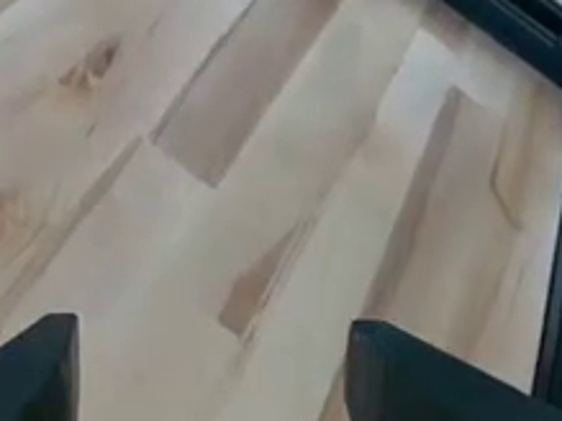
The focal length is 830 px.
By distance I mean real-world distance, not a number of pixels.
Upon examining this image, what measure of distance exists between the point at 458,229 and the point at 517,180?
8.3 cm

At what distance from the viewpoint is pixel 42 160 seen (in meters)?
0.351

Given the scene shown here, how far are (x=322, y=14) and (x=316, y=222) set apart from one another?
0.176m

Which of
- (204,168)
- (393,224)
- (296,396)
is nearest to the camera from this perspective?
(296,396)

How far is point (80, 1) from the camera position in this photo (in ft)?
1.392

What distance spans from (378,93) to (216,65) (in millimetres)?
114

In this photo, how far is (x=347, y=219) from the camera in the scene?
43.6 cm

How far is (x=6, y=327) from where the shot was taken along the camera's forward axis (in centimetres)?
29.7

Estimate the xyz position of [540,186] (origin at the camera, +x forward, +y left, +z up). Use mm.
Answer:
(554, -160, 15)

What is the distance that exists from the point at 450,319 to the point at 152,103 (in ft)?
0.604

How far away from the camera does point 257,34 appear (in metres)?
0.490

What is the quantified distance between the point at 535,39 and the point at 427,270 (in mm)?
267

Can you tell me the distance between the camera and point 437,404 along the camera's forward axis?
0.085 m

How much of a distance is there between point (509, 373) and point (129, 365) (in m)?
0.208

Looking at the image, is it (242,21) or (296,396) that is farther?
(242,21)

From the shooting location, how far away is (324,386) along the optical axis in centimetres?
36.4

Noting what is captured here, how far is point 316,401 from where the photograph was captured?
1.173ft

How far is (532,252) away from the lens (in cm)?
50.7

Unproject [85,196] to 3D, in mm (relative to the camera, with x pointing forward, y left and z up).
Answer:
(353, 85, 6)

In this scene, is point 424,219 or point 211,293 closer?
point 211,293

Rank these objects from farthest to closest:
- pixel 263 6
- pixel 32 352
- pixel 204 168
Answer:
pixel 263 6 → pixel 204 168 → pixel 32 352

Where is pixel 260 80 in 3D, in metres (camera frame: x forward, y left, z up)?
(0.465, 0.013, 0.072)

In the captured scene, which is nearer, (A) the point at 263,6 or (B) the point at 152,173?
(B) the point at 152,173
